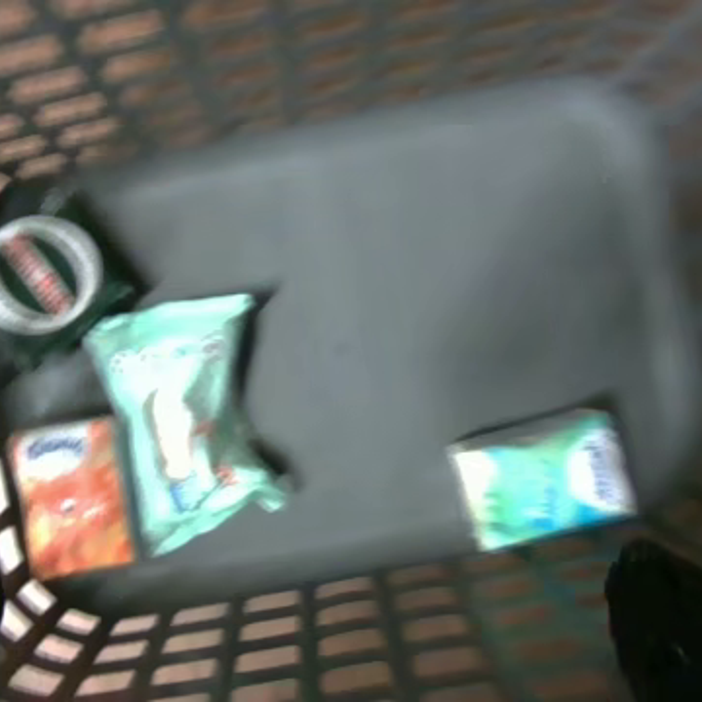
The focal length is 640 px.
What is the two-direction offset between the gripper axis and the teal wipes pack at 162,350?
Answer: Left by 6.4 centimeters / down by 6.0 centimeters.
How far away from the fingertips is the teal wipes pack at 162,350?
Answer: 21.9 centimeters.
